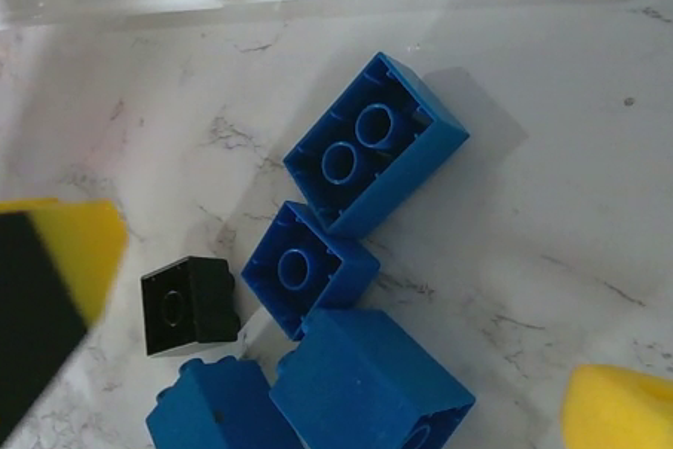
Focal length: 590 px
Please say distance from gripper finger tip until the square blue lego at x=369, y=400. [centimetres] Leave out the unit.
6.2
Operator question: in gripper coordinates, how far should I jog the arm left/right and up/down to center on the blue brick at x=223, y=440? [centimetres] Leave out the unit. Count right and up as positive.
[-1.6, -7.8]
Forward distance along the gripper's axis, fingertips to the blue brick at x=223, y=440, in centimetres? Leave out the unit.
5.7
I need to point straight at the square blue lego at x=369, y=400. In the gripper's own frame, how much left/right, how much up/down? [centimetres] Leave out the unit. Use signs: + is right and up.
[2.3, -4.3]
